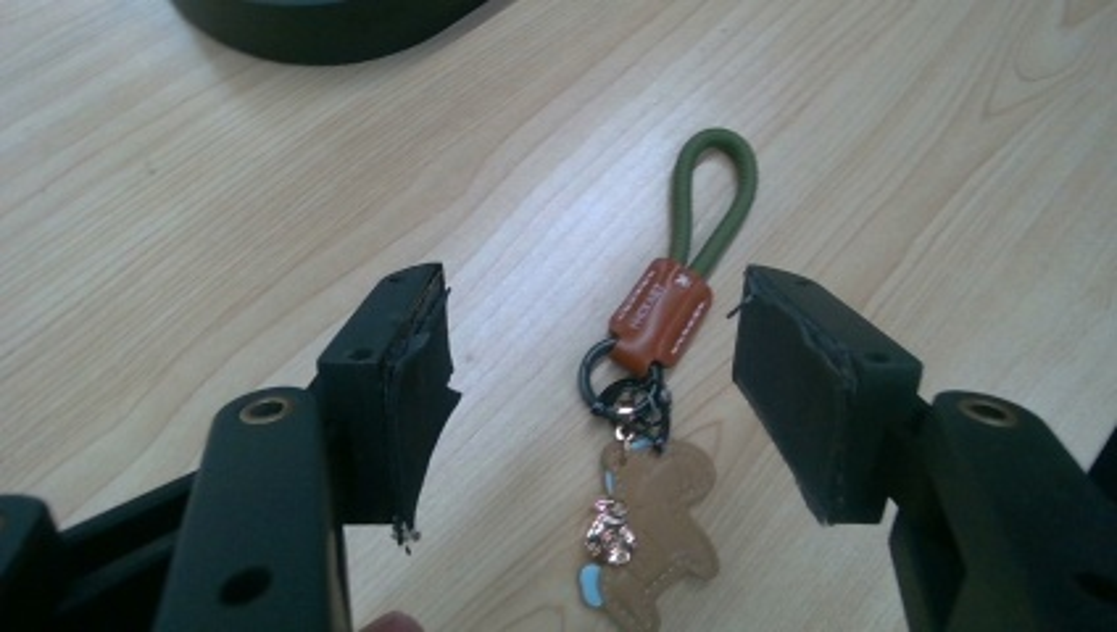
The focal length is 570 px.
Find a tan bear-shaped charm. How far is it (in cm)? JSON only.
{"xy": [657, 483], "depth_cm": 17.8}
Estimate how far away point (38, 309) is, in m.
0.192
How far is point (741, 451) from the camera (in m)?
0.188
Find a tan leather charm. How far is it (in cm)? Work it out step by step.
Position in the image: (662, 312)
Edges: (625, 367), (689, 271)
Apparent size = √((689 - 625)² + (367 - 271)²) = 115 px
Actual size ≈ 4.0 cm
Distance = focal length · actual size / apparent size = 570 · 4.0 / 115 = 19.8 cm
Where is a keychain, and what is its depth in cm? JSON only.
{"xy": [649, 546], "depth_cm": 17.3}
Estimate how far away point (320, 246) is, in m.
0.204
